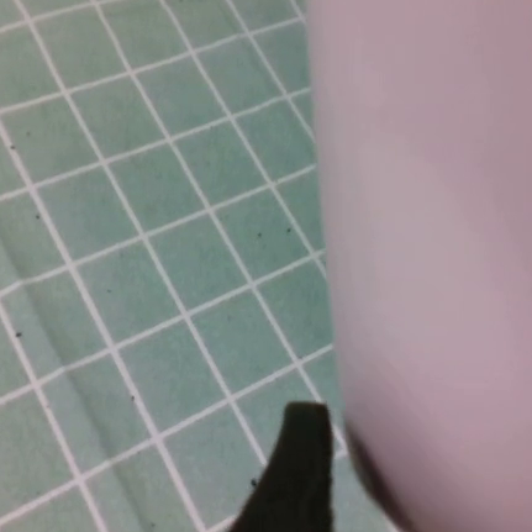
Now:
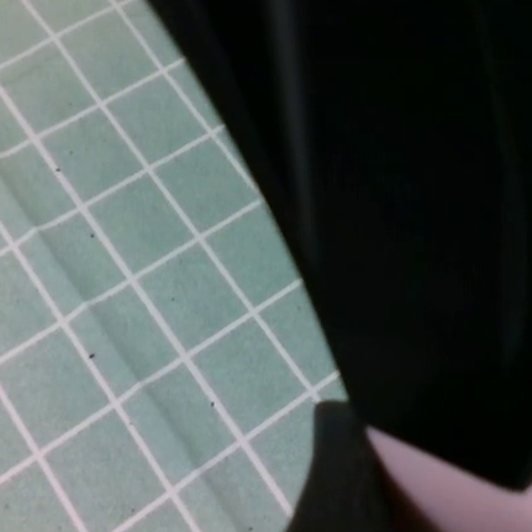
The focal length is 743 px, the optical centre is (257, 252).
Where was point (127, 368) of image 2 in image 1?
[53, 351]
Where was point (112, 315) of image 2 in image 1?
[46, 297]
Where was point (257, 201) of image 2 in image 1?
[204, 211]
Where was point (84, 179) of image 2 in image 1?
[38, 161]
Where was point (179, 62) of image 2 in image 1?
[148, 67]
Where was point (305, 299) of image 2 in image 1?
[238, 310]
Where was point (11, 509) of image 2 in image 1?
out of view
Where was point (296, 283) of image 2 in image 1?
[232, 293]
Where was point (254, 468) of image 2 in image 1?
[165, 465]
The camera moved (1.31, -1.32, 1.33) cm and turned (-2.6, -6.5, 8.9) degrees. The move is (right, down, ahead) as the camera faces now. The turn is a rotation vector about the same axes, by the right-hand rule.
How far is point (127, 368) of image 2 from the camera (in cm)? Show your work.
Same point in image 1: (53, 351)
Lens distortion: small
Corrected for the turn = (53, 351) rotated by (2.6, 6.5, -8.9) degrees = (156, 338)
Disparity in y = 338 - 368 = -30 px
Pixels from centre = 338 - 252 = 86 px
Depth = (focal length × move down - pixels from centre × move ahead) / disparity = (743 × (-1.32) - 86 × 1.33) / (-30) = (-980.76 - 114.38) / (-30) = -1095.14 / (-30) = 36.5 cm
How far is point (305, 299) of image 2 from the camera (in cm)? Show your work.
Same point in image 1: (238, 310)
Lens distortion: small
Corrected for the turn = (238, 310) rotated by (2.6, 6.5, -8.9) degrees = (329, 272)
Disparity in y = 272 - 299 = -27 px
Pixels from centre = 272 - 252 = 20 px
Depth = (focal length × move down - pixels from centre × move ahead) / disparity = (743 × (-1.32) - 20 × 1.33) / (-27) = (-980.76 - 26.6) / (-27) = -1007.36 / (-27) = 37.3 cm
